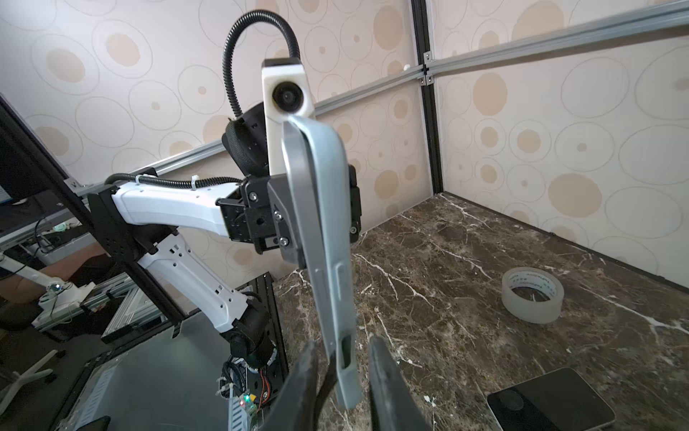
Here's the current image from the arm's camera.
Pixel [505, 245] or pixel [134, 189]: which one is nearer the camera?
Pixel [134, 189].
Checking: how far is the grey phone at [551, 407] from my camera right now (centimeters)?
About 35.4 cm.
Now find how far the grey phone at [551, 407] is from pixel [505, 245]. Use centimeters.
About 35.8 cm.
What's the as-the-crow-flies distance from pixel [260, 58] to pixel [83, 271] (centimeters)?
About 115.2 cm.
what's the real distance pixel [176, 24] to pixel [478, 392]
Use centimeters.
About 92.4 cm.
